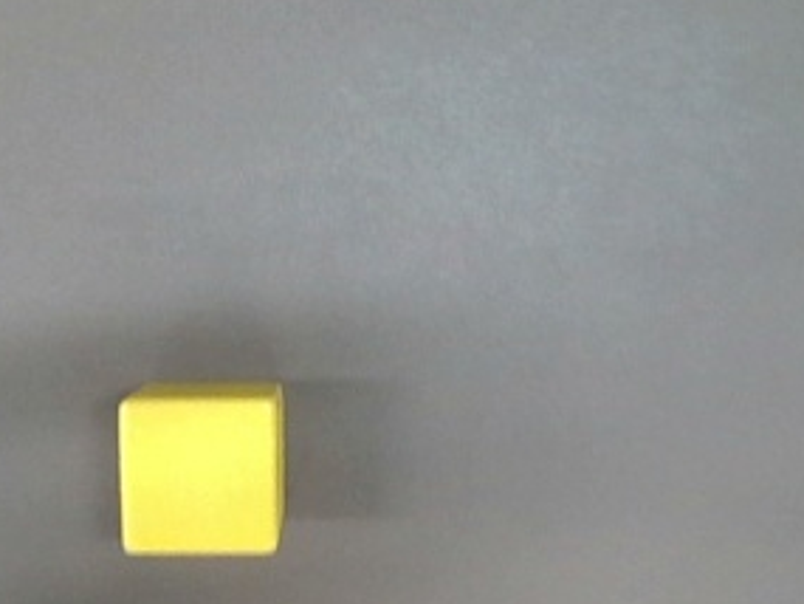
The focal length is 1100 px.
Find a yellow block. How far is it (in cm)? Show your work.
Location: (198, 444)
Endpoints: (201, 385), (201, 554)
Size in pixels = 554 - 385 = 169 px
Physical size ≈ 5.4 cm
Depth = focal length · physical size / size in pixels = 1100 · 5.4 / 169 = 35.1 cm
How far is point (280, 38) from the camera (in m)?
0.362
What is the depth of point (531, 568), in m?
0.392
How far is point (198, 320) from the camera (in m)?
0.379
